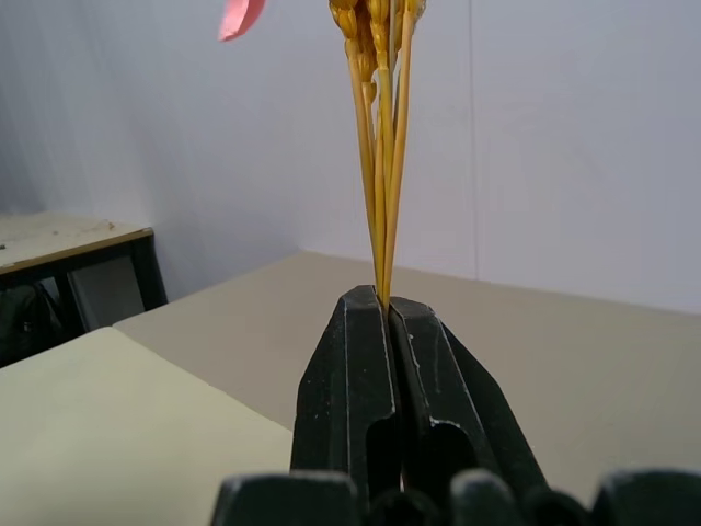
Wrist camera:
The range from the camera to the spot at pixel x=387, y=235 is 3.4 inches.
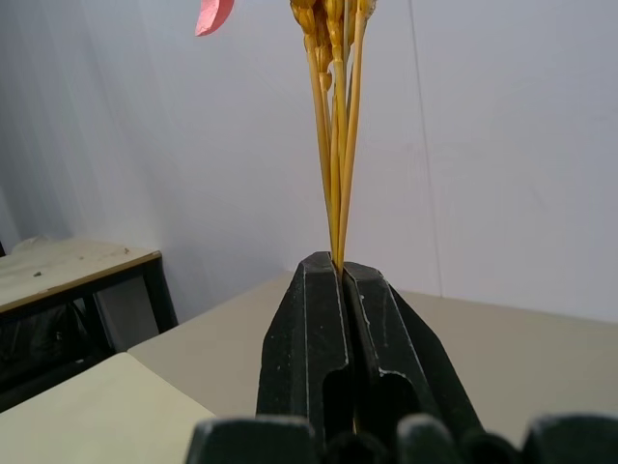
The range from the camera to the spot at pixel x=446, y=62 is 19.2 inches.
